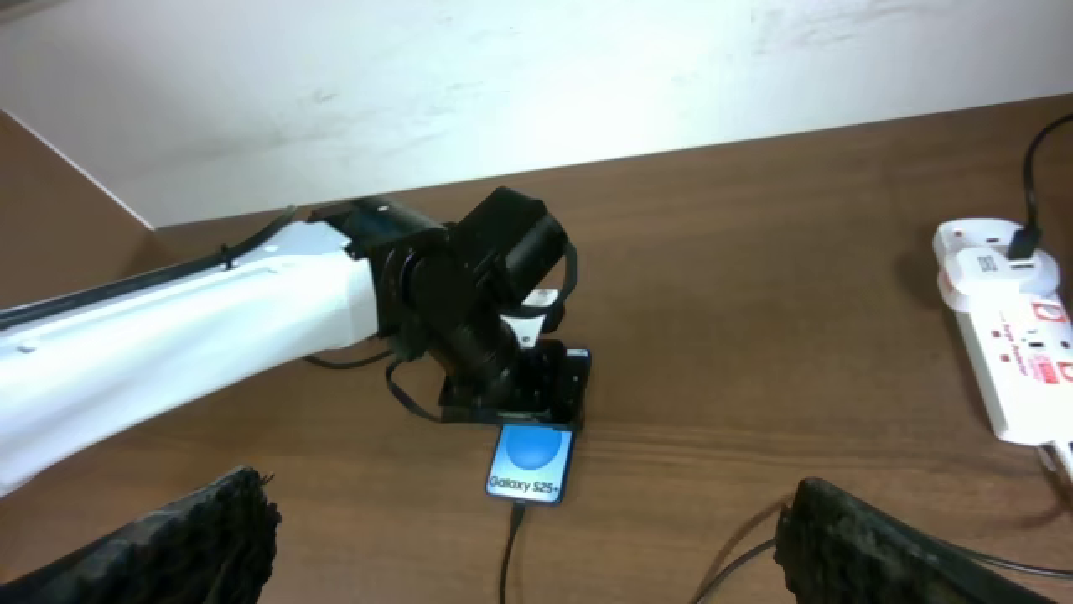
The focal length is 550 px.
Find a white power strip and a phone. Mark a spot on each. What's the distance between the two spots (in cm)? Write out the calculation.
White power strip: pixel (1000, 292), depth ≈ 42.5 cm
Phone: pixel (533, 447), depth ≈ 49.0 cm
Difference in the image plane ≈ 39.3 cm
Depth difference = 49.0 - 42.5 = 6.5 cm
Total distance = √(difference in the image plane² + depth difference²) = √(39.3² + 6.5²) = 39.8 cm
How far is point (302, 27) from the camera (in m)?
0.660
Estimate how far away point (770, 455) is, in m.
0.449
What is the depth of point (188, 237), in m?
0.964
